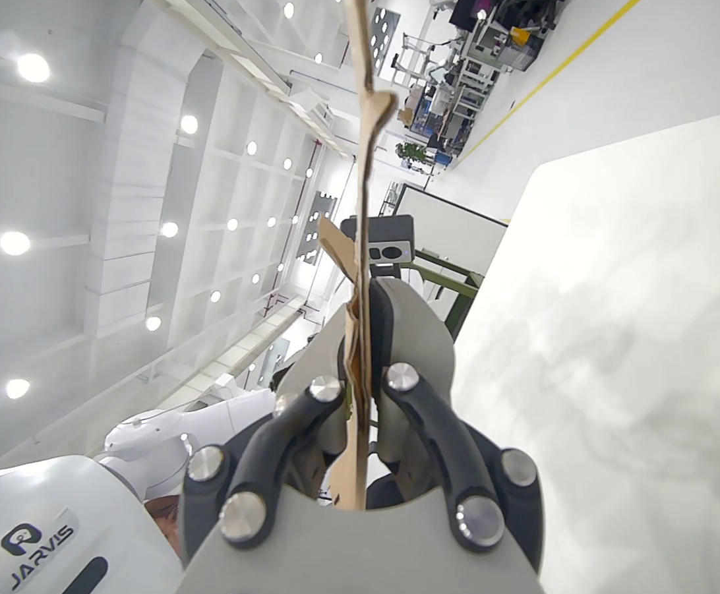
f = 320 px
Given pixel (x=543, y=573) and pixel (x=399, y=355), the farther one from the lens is pixel (x=543, y=573).
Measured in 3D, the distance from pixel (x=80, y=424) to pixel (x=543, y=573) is 5.57m.
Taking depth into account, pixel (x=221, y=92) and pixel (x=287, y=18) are 1.48m apart.
